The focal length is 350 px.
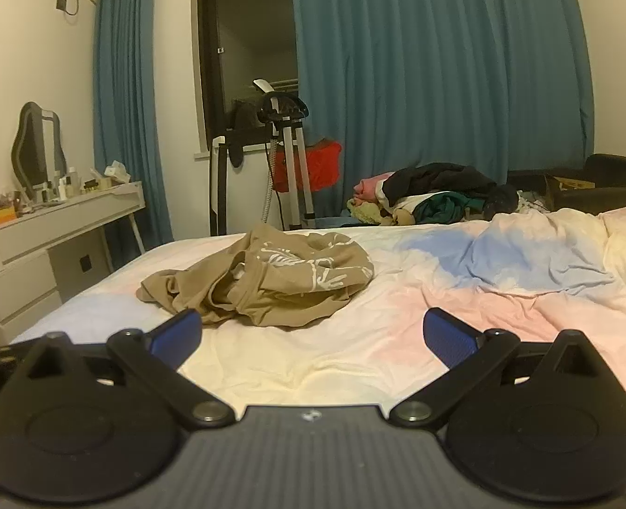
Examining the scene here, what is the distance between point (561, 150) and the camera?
1622mm

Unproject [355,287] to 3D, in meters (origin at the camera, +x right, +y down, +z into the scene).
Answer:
(0.067, 0.053, 0.544)

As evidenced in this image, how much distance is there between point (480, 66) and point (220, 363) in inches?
75.38

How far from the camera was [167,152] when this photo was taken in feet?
6.44

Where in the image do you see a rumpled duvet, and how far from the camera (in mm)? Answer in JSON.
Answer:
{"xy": [564, 257], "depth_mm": 541}

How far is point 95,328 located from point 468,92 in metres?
1.91

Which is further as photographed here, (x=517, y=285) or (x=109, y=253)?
(x=109, y=253)

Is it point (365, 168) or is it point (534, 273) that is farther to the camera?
point (365, 168)

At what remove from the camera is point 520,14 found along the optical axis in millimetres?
1375

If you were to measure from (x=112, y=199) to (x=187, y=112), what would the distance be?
0.71 m

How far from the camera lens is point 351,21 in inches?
60.31

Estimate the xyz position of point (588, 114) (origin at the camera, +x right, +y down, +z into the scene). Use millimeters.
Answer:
(1709, -821, 1499)

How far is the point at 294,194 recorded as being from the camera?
53.63 inches

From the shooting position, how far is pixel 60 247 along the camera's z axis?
161.3 cm

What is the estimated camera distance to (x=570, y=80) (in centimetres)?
146.0

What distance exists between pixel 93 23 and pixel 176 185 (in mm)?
1332

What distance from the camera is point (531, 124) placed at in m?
1.60
